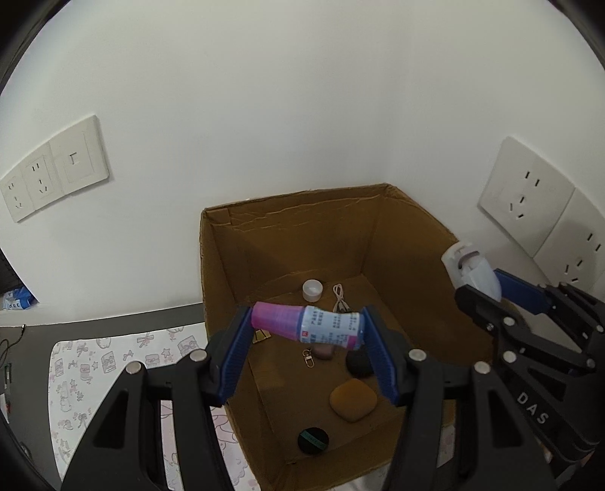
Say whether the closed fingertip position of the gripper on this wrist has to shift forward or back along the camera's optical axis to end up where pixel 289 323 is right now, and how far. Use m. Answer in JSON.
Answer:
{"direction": "back", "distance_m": 0.024}

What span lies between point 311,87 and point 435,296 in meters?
0.320

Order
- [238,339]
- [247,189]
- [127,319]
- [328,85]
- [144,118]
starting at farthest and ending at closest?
[127,319]
[247,189]
[328,85]
[144,118]
[238,339]

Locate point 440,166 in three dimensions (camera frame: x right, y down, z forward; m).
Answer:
(0.167, -0.106, 0.246)

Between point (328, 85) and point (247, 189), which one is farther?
point (247, 189)

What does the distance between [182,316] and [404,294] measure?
410 mm

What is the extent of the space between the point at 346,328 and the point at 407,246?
26.8 cm

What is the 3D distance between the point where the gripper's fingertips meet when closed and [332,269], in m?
0.307

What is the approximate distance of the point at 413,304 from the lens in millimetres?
341

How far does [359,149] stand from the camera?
306 millimetres

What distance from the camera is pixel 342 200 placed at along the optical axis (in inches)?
13.00

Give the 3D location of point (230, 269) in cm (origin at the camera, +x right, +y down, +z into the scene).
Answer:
(-11.8, 3.0, 33.7)

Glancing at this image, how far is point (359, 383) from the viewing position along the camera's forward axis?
29.8 centimetres

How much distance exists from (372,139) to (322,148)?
0.077 meters

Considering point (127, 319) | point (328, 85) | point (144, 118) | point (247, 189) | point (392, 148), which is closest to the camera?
point (144, 118)

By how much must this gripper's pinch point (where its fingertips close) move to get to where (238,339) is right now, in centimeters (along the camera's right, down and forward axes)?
(-2.8, 0.2, -4.3)

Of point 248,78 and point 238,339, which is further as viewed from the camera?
point 248,78

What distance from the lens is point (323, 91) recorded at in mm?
232

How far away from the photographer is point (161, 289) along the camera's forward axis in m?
0.361

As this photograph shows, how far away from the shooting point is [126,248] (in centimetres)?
27.8

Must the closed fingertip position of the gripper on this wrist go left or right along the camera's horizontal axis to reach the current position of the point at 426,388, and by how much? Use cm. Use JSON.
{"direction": "right", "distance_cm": 3.6}

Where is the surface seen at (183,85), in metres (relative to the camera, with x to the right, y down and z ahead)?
(-0.132, -0.176, 0.174)

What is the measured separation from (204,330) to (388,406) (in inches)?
13.35

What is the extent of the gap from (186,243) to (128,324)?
0.822 feet

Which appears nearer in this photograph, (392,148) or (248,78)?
(248,78)

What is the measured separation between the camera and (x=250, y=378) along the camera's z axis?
0.931 feet

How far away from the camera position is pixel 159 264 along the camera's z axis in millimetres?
323
